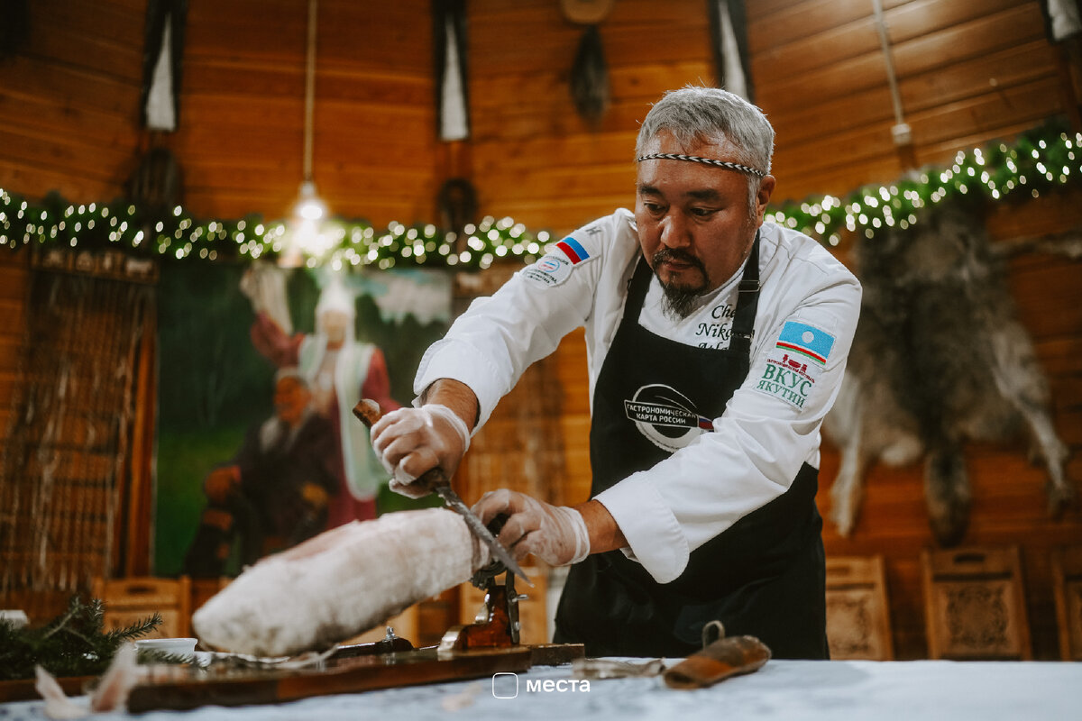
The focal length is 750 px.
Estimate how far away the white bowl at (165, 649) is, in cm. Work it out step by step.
Edges: (134, 644), (197, 644)
Physical size ≈ 12.2 cm
Size in pixels = 197 - 134 = 63 px
Depth = focal length · physical size / size in pixels = 750 · 12.2 / 63 = 145.2 cm
